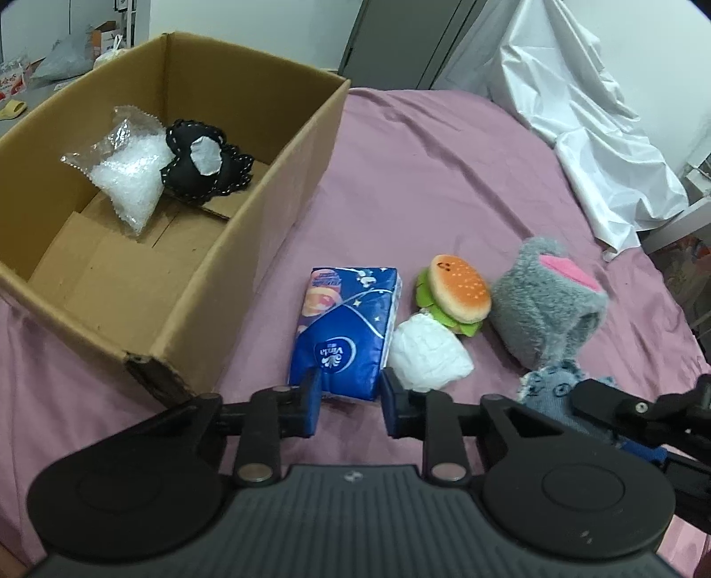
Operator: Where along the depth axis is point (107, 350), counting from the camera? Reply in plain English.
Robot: About 0.07 meters.
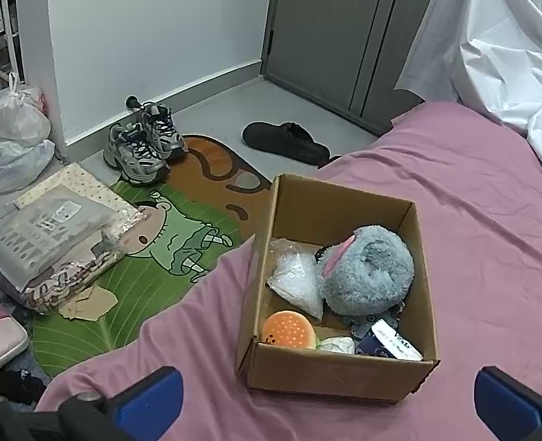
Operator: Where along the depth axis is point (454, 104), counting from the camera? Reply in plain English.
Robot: About 0.80 meters.
